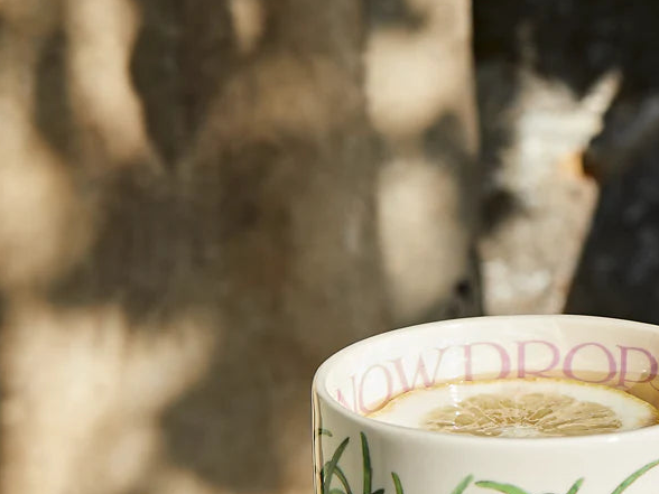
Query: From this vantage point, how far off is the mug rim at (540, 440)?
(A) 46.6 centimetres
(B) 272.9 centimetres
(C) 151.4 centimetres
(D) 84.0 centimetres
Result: A
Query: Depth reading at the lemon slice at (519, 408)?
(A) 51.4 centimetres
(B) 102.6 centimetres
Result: A
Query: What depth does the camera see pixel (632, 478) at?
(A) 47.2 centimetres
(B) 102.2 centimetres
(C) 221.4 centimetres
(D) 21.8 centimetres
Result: A
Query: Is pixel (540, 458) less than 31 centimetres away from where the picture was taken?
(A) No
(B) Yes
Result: A
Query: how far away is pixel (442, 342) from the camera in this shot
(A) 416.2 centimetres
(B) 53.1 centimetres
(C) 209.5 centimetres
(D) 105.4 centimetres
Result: B
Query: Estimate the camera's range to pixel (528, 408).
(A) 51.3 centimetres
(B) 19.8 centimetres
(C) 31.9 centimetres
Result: A
